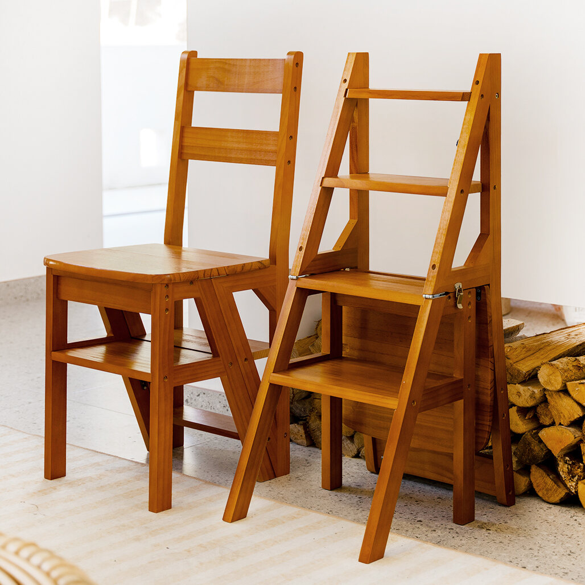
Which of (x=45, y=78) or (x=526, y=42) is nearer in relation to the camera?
(x=526, y=42)

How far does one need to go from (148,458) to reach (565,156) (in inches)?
54.7

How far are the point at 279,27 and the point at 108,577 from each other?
1644 mm

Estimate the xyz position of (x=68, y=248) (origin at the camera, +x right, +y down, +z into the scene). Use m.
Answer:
(-1.22, -0.24, 4.89)

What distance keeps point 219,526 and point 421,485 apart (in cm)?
61

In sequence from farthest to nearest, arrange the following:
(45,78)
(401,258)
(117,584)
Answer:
(45,78) > (401,258) > (117,584)

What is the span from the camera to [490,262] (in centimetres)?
204

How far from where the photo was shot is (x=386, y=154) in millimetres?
2512

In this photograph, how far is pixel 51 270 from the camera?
7.27 feet

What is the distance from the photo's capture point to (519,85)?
2.23m

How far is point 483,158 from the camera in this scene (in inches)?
78.9

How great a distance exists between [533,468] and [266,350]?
0.74m

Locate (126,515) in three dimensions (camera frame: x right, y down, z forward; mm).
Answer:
(-386, 516, 2092)

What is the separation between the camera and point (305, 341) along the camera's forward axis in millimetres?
2713

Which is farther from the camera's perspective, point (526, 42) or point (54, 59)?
point (54, 59)

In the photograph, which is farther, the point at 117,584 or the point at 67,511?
the point at 67,511

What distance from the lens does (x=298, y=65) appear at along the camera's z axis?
7.35 feet

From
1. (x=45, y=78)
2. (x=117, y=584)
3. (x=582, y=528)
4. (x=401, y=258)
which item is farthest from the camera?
(x=45, y=78)

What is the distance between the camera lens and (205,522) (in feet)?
6.72

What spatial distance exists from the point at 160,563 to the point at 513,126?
1339 mm

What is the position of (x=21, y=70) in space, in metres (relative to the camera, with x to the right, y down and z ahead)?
(-1.39, -1.14, 4.62)

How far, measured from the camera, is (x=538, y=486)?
226 centimetres

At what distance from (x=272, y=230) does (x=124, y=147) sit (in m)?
7.71
